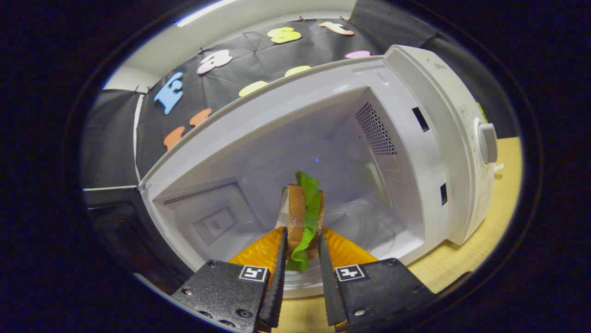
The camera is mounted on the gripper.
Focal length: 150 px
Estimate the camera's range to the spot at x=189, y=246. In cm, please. 13.1
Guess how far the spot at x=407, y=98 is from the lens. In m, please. 0.084
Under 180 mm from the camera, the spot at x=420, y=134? Yes
